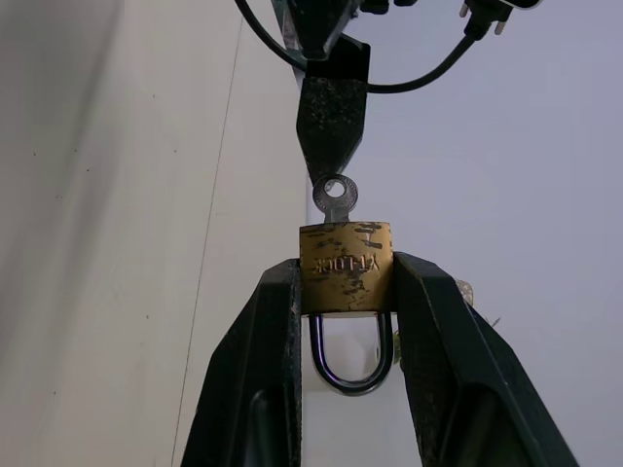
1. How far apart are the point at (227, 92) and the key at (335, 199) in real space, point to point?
That's roughly 37.0 centimeters.
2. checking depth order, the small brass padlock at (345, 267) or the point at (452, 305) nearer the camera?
The point at (452, 305).
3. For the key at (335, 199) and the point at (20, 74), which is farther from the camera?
That would be the point at (20, 74).
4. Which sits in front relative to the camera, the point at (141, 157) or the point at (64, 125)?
the point at (64, 125)
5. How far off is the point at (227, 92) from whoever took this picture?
Roughly 43.9 centimeters.
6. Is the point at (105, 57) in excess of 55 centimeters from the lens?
No.
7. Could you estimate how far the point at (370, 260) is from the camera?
Roughly 9.5 centimeters.
